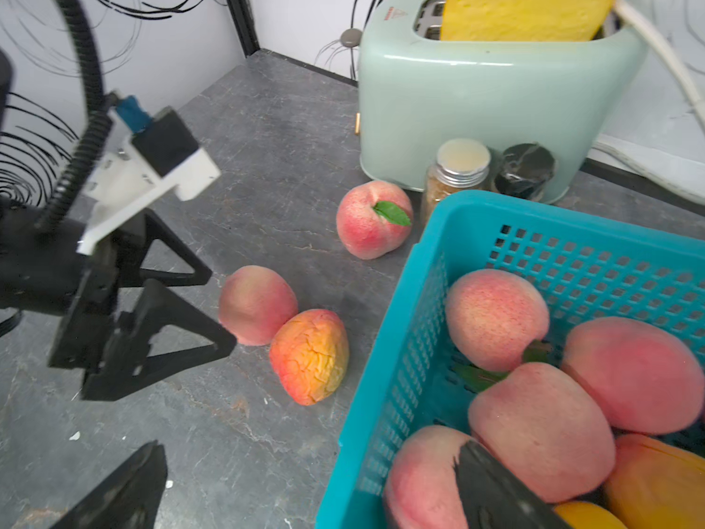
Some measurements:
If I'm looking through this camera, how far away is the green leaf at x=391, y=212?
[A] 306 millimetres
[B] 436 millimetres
[A]

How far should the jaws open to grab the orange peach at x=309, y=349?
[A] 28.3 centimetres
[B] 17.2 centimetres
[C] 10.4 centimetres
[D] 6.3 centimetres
[D]

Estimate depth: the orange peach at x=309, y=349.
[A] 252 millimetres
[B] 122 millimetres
[A]

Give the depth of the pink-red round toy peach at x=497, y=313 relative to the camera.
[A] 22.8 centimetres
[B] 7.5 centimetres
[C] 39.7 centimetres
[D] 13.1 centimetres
[A]

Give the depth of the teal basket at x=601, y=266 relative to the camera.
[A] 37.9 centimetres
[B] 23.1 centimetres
[B]

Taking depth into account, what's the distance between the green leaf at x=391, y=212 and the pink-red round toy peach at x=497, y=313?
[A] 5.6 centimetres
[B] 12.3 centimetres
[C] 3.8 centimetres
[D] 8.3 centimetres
[B]

